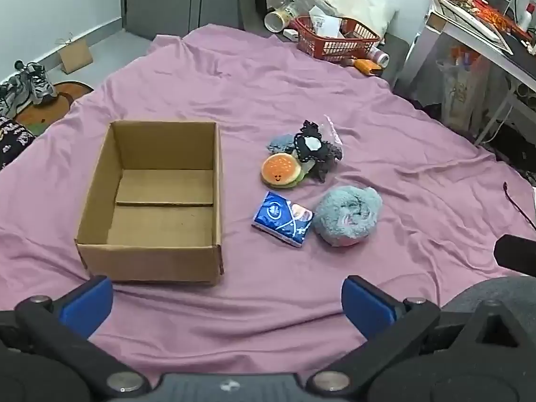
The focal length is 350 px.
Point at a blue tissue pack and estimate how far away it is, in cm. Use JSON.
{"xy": [278, 217], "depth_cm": 45.8}
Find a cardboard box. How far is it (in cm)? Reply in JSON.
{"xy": [152, 214], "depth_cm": 47.9}
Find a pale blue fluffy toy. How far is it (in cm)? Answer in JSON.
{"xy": [346, 213], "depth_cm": 43.1}
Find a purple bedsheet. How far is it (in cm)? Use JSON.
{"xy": [273, 315], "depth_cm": 39.0}
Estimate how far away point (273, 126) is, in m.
0.609
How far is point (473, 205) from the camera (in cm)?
54.7
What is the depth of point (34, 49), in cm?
130.2
